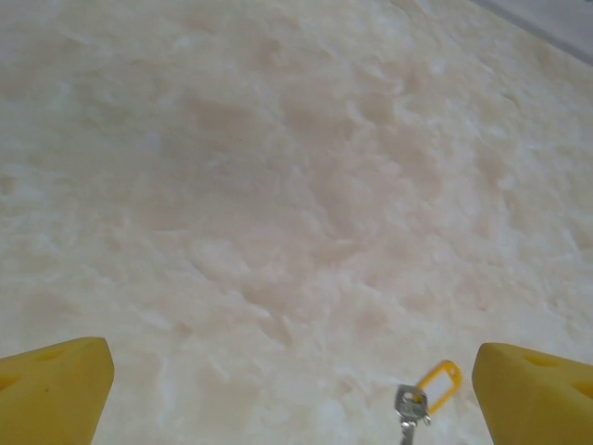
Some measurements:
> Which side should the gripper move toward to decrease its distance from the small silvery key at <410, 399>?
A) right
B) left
A) right
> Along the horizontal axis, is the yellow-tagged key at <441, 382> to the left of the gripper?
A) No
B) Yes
A) No
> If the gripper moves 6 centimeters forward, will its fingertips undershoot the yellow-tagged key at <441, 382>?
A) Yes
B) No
A) Yes
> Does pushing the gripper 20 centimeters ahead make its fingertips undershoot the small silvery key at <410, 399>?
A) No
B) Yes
A) No
